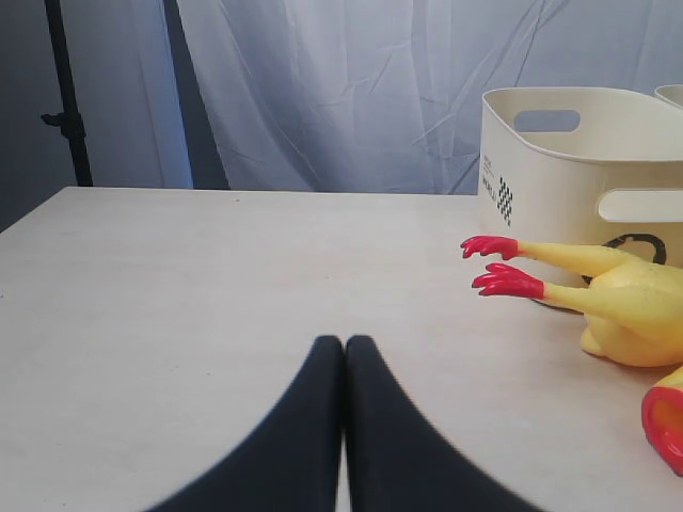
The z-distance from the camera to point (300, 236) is 23.3 inches.
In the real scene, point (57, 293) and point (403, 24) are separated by 22.1 inches, point to point.
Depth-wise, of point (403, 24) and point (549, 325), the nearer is point (549, 325).
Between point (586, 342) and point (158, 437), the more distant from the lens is point (586, 342).
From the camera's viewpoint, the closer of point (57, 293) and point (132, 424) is point (132, 424).
